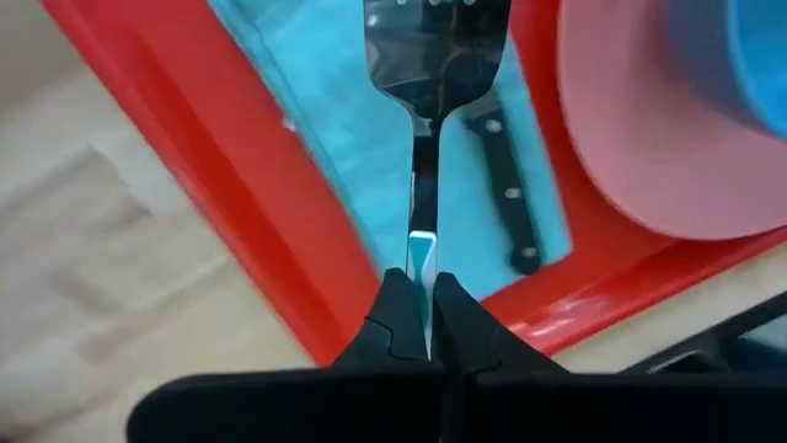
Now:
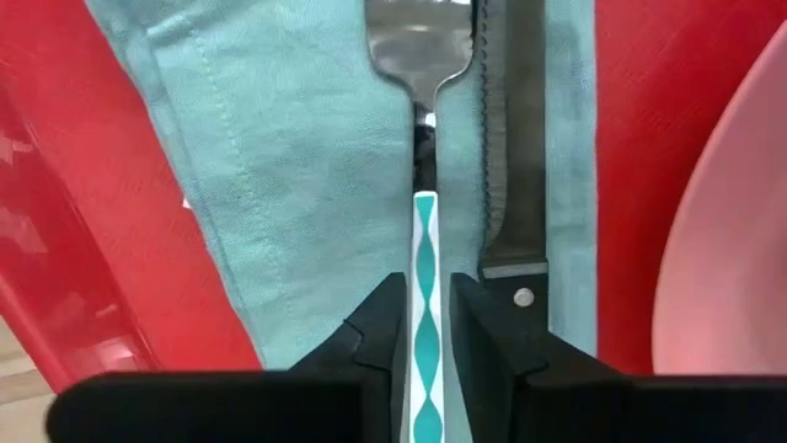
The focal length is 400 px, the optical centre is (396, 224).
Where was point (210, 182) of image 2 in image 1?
[307, 101]
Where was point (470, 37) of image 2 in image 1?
out of view
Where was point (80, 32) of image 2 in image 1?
[217, 35]
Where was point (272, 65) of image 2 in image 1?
[329, 23]
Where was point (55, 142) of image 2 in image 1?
[211, 104]
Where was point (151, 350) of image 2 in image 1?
[285, 229]
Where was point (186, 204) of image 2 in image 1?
[291, 126]
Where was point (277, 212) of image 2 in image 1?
[347, 110]
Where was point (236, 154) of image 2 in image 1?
[319, 80]
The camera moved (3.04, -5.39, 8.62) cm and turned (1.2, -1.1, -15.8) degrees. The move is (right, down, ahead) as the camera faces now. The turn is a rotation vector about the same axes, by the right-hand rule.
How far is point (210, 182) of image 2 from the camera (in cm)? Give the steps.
In image 1: (307, 101)
Lens distortion: small
Without the rotation = (307, 101) rotated by (-1.2, 1.1, 15.8) degrees = (351, 92)
Shift in x = 351 - 210 = 141 px
Pixels from centre = 351 - 396 = -45 px
Depth = (focal length × move right - pixels from centre × move ahead) / shift = (400 × 3.04 - (-45) × 8.62) / 141 = (1216 - (-387.9)) / 141 = 1603.9 / 141 = 11.4 cm
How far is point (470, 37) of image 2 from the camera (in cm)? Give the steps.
In image 1: out of view, so can't triangulate
Estimated depth ≈ 10.1 cm
